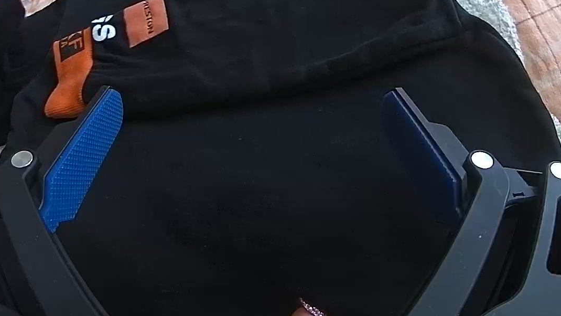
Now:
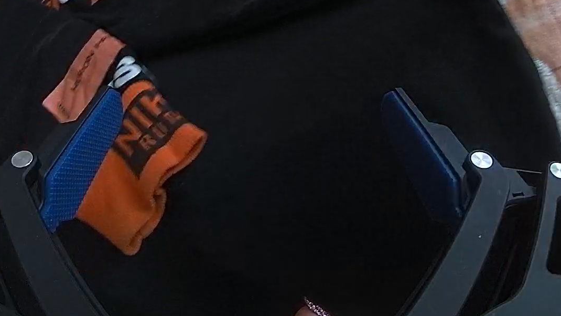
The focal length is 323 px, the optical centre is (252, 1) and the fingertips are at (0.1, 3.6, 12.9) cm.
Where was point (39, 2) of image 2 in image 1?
[66, 37]
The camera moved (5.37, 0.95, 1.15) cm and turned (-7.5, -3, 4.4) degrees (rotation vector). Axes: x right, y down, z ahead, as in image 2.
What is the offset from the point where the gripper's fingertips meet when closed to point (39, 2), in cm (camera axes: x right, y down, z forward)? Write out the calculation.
Match in image 1: (66, 37)
Lens distortion: too large to triangulate
Depth ~ 26.8 cm
Right of the camera ~ -21.0 cm
Down from the camera ~ 0.1 cm
From the fingertips = (right, down, depth) - fingertips = (-21.0, 0.1, 26.8) - (0.1, 3.6, 12.9) = (-21.1, -3.5, 13.9) cm
Between the fingers? no
